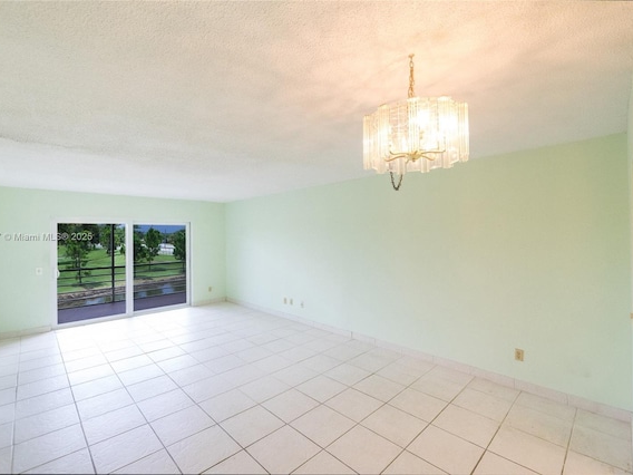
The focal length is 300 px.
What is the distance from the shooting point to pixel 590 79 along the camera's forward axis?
172 centimetres

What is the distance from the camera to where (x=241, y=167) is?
354 cm

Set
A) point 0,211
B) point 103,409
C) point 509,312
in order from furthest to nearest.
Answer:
point 0,211 → point 509,312 → point 103,409

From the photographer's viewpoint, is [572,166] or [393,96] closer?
[393,96]

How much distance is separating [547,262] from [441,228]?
1.03 metres

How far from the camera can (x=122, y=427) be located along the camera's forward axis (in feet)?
3.86

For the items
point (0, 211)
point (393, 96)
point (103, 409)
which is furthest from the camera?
point (0, 211)

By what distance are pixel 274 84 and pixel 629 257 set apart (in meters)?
3.10

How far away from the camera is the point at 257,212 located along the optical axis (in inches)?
238

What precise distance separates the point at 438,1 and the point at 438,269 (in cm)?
292

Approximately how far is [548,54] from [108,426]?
98.6 inches

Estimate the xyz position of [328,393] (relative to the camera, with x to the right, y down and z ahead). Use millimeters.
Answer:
(110, 1510, 2886)

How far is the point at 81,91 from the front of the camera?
169cm

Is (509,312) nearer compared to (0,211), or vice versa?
(509,312)

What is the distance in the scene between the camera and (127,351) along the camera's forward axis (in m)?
3.70

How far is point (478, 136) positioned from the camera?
2619mm

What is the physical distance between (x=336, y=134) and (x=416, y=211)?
1.74 metres

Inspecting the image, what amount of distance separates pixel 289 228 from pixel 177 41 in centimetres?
418

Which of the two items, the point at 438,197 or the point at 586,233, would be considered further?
the point at 438,197

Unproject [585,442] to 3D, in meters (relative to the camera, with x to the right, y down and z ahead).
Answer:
(2.02, 1.54, 2.31)

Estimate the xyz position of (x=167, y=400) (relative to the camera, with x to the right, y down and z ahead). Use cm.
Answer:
(-128, 140, 250)

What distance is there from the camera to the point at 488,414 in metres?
2.63

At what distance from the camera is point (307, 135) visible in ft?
8.22
